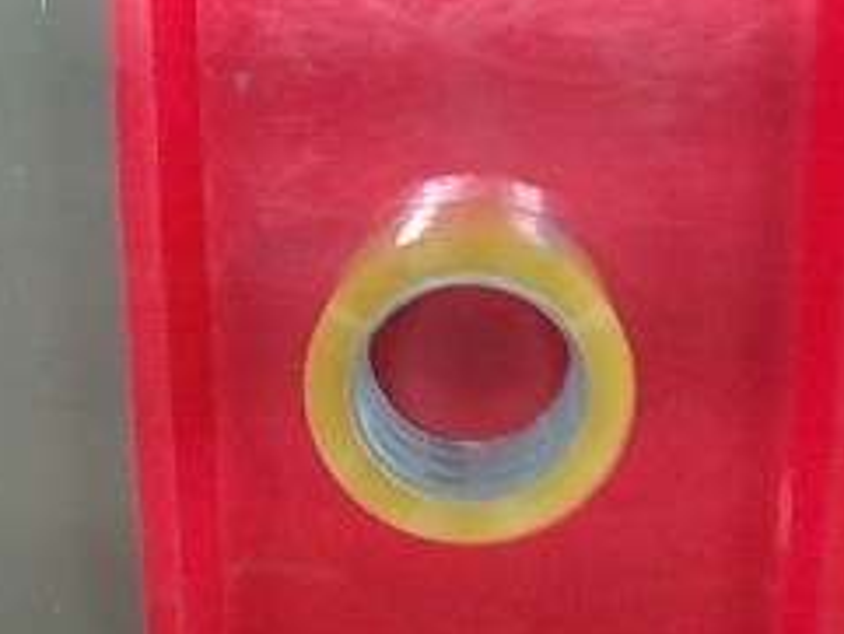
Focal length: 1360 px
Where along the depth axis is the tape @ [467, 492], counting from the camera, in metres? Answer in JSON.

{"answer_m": 0.471}

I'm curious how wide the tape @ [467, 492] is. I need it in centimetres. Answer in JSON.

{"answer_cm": 11.4}

